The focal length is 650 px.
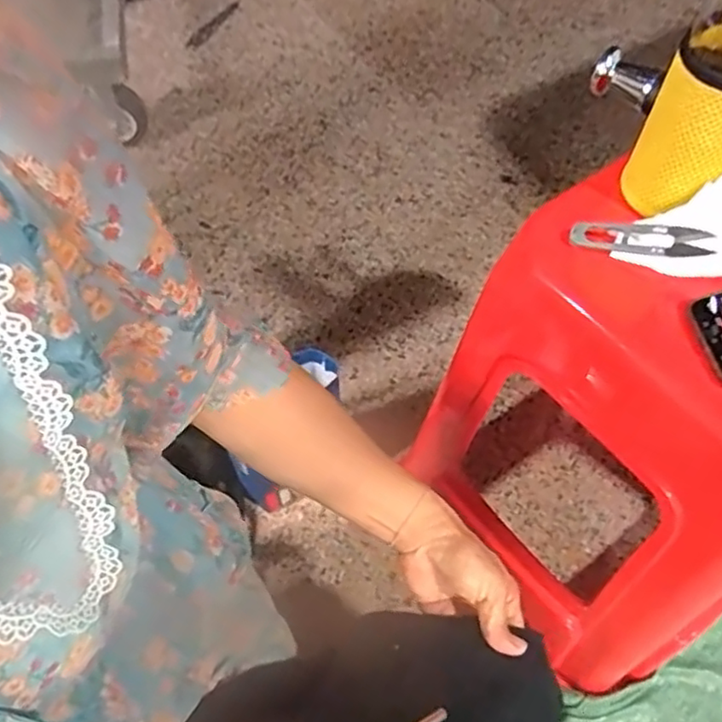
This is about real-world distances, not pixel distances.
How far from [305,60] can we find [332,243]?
18.29 inches

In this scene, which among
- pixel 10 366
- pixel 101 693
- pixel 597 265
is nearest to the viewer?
pixel 10 366

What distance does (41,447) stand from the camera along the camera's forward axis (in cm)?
23.4

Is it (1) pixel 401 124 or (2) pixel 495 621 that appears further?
(1) pixel 401 124

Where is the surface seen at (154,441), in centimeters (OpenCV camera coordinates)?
(-11.9, 4.9, 37.7)

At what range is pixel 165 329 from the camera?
0.294 m

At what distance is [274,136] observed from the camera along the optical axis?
4.253ft

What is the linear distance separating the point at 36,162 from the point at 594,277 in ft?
1.288

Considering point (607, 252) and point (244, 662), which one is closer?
point (244, 662)

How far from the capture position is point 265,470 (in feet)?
1.515

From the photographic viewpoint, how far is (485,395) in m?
0.613

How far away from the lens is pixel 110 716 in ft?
1.141

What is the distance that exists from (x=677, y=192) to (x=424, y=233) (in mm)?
694

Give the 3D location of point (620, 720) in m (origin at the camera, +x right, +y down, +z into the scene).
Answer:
(0.316, 0.437, 0.713)

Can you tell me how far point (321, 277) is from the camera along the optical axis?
112.0cm

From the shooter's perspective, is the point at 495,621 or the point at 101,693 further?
the point at 495,621

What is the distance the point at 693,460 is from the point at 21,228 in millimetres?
427

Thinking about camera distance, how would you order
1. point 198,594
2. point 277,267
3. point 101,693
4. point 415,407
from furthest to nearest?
point 277,267 → point 415,407 → point 198,594 → point 101,693

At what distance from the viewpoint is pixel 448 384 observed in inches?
26.96

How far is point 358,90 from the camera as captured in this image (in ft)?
4.479

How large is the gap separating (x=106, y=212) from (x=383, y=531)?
1.044ft

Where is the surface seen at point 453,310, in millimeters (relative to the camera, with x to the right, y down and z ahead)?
(155, -77, 1084)

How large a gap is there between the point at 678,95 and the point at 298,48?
1120 mm
